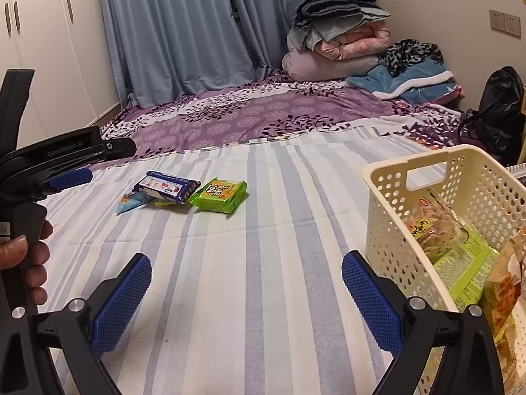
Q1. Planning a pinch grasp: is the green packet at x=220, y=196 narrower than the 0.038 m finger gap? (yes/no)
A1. No

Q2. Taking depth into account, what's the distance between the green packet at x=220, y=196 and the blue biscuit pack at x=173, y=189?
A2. 0.085 m

